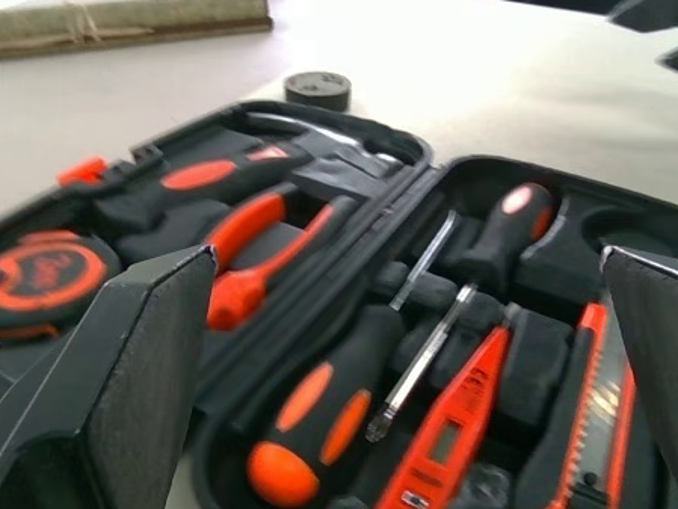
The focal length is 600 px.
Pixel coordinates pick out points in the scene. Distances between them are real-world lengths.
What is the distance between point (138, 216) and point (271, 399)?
4.88 inches

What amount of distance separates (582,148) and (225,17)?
375mm

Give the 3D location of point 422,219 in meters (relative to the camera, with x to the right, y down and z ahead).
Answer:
(0.040, -0.017, 0.291)

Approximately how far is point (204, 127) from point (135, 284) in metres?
0.295

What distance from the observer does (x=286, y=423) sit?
18.9 centimetres

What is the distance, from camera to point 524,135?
0.422 m

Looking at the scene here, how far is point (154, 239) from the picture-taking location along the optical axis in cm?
26.8

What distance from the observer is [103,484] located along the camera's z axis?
0.207 ft

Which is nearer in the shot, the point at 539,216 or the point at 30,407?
the point at 30,407

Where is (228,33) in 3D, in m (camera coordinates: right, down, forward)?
(-0.111, -0.224, 0.605)

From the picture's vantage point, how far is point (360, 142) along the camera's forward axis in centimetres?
35.5

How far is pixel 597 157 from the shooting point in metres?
0.393

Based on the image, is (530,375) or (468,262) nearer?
(530,375)

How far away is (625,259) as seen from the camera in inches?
3.72

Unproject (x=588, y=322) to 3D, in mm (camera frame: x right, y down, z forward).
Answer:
(99, 27, 234)

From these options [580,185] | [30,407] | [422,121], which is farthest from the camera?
[422,121]

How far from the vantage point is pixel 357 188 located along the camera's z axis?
1.010ft

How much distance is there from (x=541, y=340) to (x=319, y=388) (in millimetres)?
86

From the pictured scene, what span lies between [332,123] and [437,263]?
0.141 m

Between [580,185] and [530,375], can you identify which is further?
[580,185]

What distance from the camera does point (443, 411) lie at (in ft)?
0.646

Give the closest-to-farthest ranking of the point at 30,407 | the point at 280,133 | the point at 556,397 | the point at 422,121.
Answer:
1. the point at 30,407
2. the point at 556,397
3. the point at 280,133
4. the point at 422,121

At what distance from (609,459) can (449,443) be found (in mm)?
51
